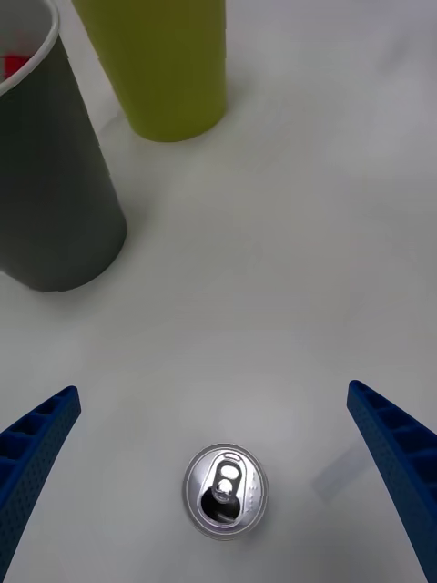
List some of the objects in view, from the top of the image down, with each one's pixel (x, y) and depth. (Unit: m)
1. yellow-green cup: [163, 60], 0.421 m
2. dark gray cup: [63, 221], 0.338 m
3. silver soda can: [226, 489], 0.214 m

